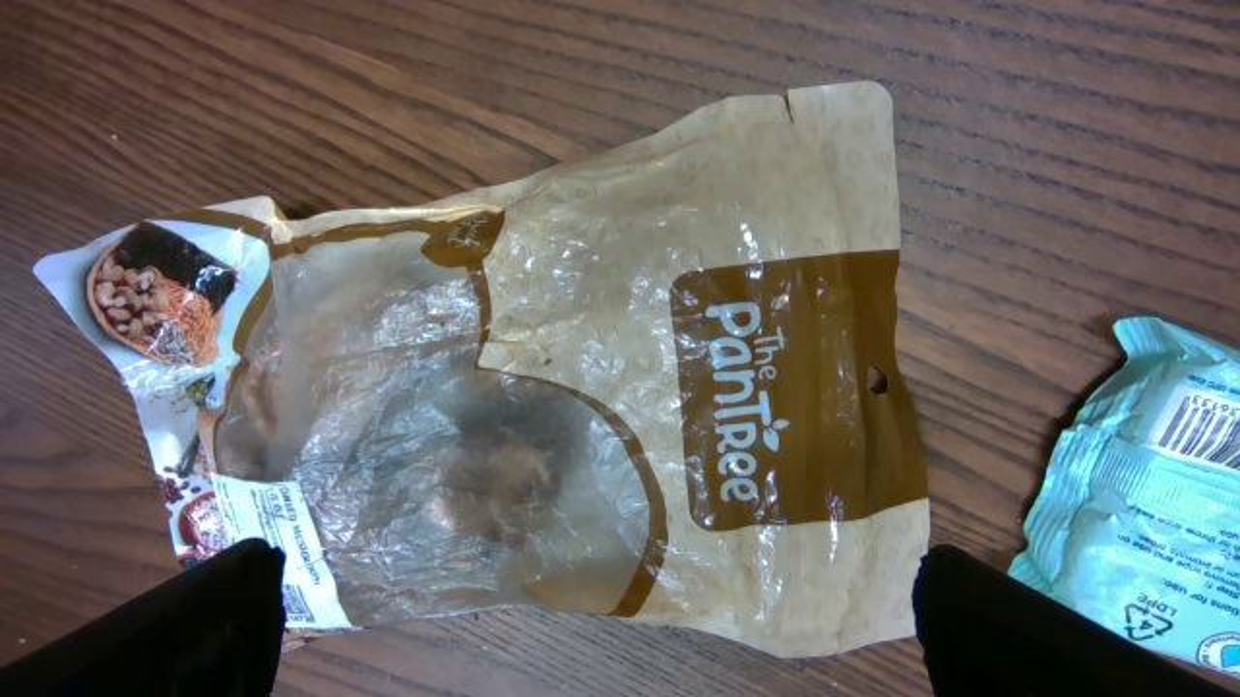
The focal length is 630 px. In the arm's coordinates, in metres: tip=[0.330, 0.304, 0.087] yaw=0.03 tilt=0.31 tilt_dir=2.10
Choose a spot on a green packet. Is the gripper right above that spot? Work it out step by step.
Green packet: pixel (1130, 558)
Spot straight below the gripper: (657, 438)
Offset right in the picture: about 0.113 m
Offset up in the picture: about -0.023 m
Picture right, in the arm's axes = (cos(yaw), sin(yaw)) = (cos(0.03), sin(0.03)) = (1.000, 0.030)
Picture up, in the arm's axes = (-sin(yaw), cos(yaw)) = (-0.030, 1.000)
Move = offset right * picture right + offset up * picture up = 0.113 * (1.000, 0.030) + (-0.023) * (-0.030, 1.000) = (0.114, -0.020) m
Target = tip + move = (0.330, 0.304) + (0.114, -0.020) = (0.444, 0.284) m
Distance to move = sqrt(0.114^2 + (-0.020)^2) = 0.116 m
Lined up (within 0.02 m)? 0.116 >= 0.02, so no
